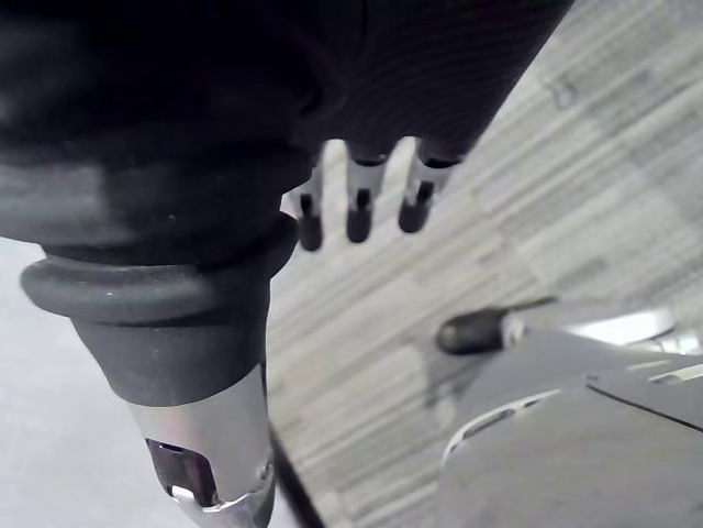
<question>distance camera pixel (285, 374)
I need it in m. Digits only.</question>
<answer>0.697</answer>
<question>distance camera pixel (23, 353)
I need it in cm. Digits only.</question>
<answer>40.6</answer>
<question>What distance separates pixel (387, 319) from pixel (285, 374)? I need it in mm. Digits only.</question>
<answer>247</answer>
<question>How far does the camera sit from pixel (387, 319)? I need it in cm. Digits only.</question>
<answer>63.6</answer>
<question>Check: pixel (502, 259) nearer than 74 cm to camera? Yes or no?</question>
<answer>Yes</answer>
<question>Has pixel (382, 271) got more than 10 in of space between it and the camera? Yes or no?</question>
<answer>Yes</answer>
